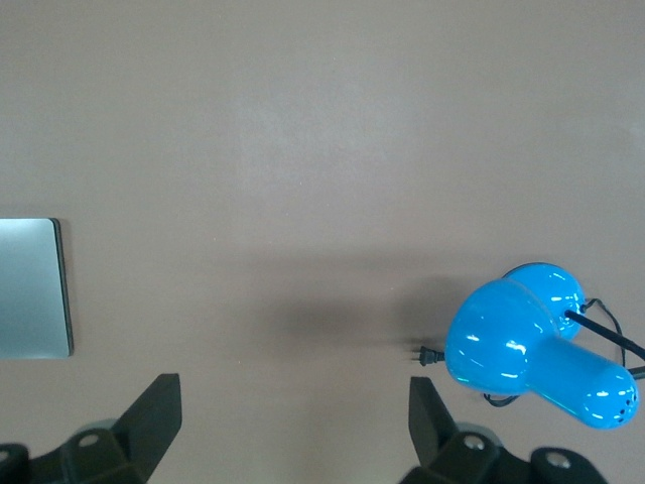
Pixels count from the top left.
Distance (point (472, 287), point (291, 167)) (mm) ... 315
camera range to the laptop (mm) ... 566
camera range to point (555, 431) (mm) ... 604
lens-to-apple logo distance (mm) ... no apple logo in this image
